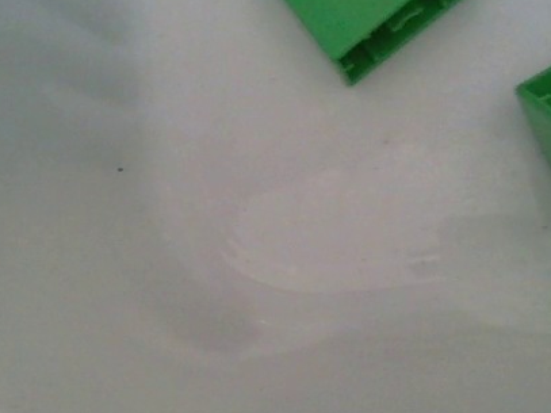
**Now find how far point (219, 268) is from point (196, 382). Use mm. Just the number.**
39

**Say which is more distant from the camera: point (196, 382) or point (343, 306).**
point (343, 306)

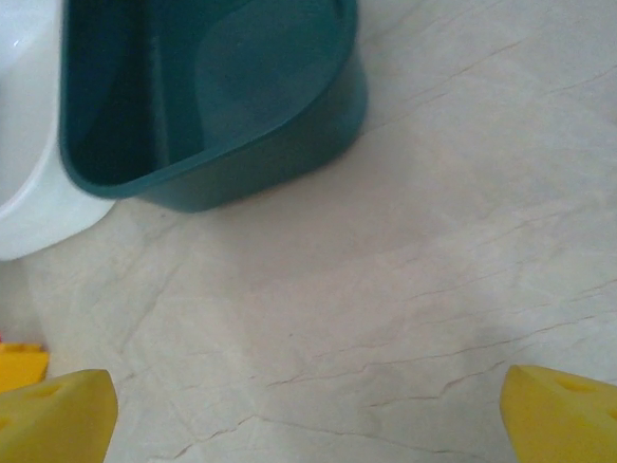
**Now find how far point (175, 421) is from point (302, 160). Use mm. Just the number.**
152

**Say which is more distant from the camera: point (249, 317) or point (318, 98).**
point (249, 317)

